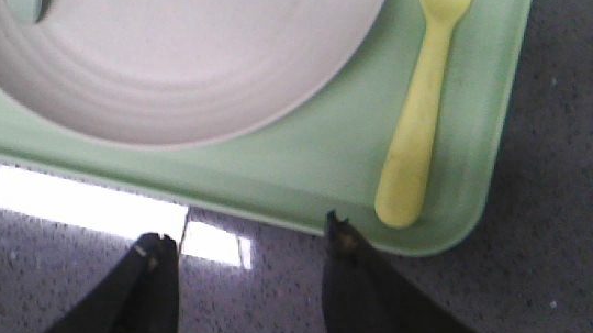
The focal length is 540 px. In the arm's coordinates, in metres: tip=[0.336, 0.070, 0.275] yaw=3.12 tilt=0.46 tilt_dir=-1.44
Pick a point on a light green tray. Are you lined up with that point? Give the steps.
Light green tray: at (311, 164)
Where the gripper would land: (273, 214)
Offset right in the image ≈ 0.020 m
Offset up in the image ≈ 0.025 m
Image right, in the arm's axes = (cos(yaw), sin(yaw)) = (cos(3.12), sin(3.12)) = (-1.000, 0.022)
Image up, in the arm's axes = (-sin(yaw), cos(yaw)) = (-0.022, -1.000)
Move = offset right × image right + offset up × image up = 0.020 × (-1.000, 0.022) + 0.025 × (-0.022, -1.000) = (-0.021, -0.025) m
Target = tip + move = (0.336, 0.070) + (-0.021, -0.025) = (0.315, 0.045) m
Distance to move = √((-0.021)² + (-0.025)²) = 0.033 m
Lined up (within 0.02 m)? 0.033 ≥ 0.02, so no
